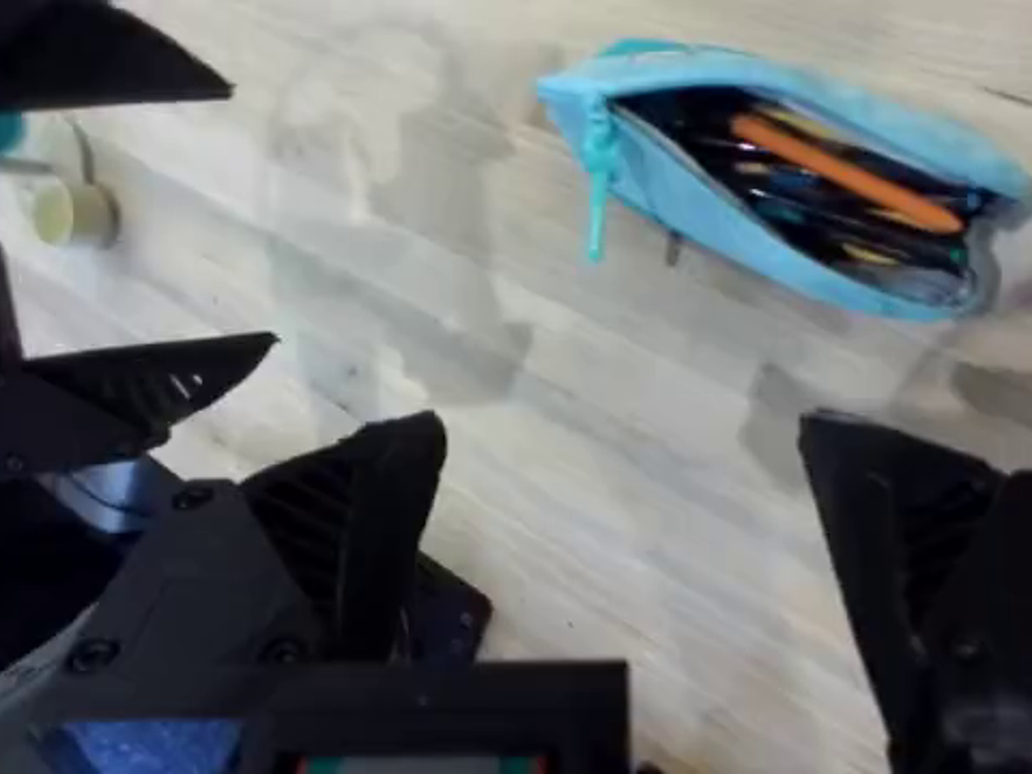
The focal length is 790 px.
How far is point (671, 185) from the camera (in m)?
0.357
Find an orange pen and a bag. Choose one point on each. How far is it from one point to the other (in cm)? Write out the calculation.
Orange pen: at (873, 185), depth ≈ 34.5 cm
Bag: at (779, 241), depth ≈ 31.7 cm
Offset across the image ≈ 5.6 cm
Depth offset = 34.5 − 31.7 = 2.8 cm
Straight-line distance = √(offset across the image² + depth offset²) = √(5.6² + 2.8²) = 6.3 cm
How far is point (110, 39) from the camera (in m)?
0.287
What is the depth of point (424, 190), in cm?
51.0
